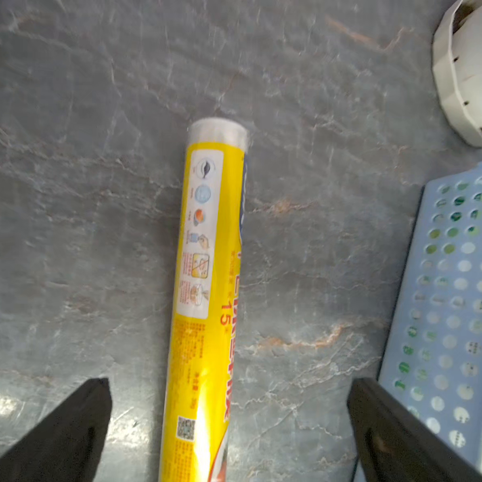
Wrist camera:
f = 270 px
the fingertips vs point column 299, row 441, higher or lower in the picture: Higher
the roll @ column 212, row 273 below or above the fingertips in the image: Above
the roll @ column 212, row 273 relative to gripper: Left: 0.2 in; up: 0.1 in; forward: 2.6 in
